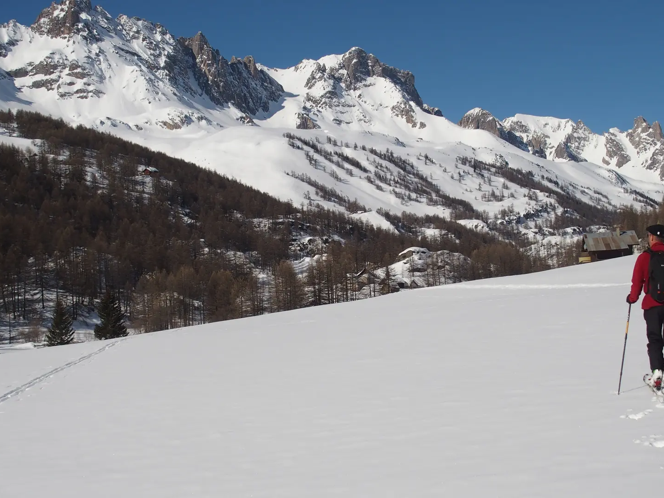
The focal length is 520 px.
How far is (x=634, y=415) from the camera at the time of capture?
716 centimetres

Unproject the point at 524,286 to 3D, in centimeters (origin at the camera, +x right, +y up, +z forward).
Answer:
(1415, -273, 3734)

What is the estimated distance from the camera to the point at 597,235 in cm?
7780

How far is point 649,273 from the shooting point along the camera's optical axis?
8.95 metres

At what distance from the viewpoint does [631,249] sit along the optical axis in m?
76.8

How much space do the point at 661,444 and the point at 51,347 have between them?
29363 mm

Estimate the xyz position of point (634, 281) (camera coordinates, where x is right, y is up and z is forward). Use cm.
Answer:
(545, -59, 909)

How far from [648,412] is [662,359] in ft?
5.44

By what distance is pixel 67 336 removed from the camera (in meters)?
59.0

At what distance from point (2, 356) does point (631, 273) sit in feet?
122

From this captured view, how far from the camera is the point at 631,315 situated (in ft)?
55.7

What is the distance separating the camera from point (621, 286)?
1085 inches

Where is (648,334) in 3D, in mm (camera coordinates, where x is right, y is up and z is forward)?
(5486, -1482, 8742)

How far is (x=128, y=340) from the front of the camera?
28246mm

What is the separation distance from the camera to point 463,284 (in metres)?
45.9
